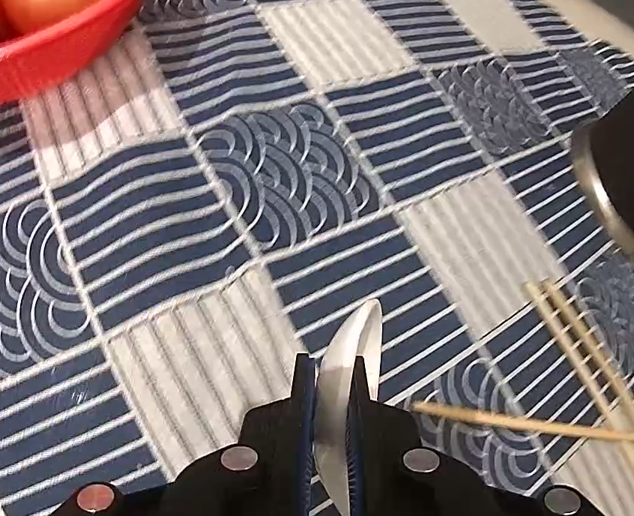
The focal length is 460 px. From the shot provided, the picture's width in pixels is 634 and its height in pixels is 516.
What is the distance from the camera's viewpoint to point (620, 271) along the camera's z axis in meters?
0.24

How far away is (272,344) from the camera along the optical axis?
18.0 cm

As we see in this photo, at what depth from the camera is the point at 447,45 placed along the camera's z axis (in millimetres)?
278

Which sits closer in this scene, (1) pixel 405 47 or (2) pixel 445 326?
(2) pixel 445 326

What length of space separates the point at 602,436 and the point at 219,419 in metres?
0.19

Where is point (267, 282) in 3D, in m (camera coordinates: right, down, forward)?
(-0.020, 0.010, 0.189)

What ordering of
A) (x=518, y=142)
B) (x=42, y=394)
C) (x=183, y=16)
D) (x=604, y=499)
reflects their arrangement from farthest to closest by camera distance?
(x=518, y=142)
(x=183, y=16)
(x=604, y=499)
(x=42, y=394)

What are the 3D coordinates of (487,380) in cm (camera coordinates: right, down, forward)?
(7.7, 5.6, 19.5)

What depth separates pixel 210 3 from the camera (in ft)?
0.80

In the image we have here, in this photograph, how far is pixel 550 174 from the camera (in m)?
0.26

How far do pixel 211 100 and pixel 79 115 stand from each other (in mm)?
67

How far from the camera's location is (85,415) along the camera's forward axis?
0.497ft

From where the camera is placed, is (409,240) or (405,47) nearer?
(409,240)

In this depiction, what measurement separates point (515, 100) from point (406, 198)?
125 mm

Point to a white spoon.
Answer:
(344, 367)

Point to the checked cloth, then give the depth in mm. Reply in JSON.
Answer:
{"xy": [103, 218], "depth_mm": 181}

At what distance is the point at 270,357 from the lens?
17.7 centimetres

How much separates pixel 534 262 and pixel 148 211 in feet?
0.63

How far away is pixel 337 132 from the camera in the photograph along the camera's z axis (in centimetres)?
22.6
